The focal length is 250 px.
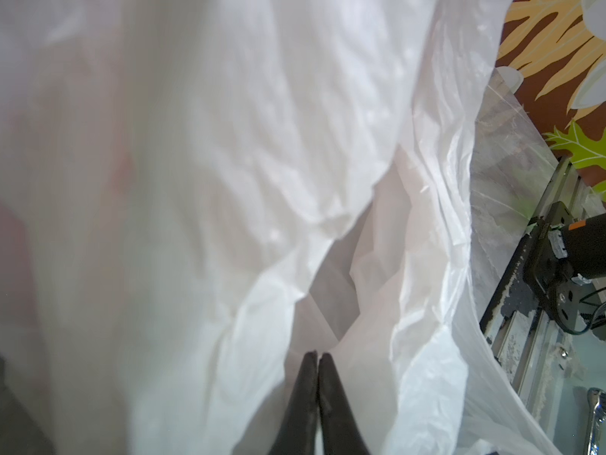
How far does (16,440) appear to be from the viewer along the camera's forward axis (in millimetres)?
83

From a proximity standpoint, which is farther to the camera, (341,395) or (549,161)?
(549,161)

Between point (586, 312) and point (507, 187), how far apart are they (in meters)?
0.156

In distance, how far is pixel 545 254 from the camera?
27.3cm

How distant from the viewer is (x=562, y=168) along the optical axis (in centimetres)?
44.2

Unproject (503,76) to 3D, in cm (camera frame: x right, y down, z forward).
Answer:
(41.9, -29.4, 50.5)

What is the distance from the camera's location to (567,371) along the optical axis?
0.229 meters

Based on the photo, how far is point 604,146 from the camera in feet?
1.426

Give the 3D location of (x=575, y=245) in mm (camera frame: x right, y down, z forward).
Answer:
(312, 19, 274)

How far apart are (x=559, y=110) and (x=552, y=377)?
1.633ft

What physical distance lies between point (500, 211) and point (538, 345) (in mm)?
134

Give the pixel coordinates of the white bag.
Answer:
(190, 157)

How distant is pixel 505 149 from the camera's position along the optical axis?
1.156 ft

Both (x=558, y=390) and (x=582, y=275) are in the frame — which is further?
(x=582, y=275)

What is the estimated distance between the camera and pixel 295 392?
7.5 cm

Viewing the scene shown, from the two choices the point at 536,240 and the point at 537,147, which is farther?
the point at 537,147

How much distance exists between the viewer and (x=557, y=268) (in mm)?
274

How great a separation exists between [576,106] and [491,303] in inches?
19.21
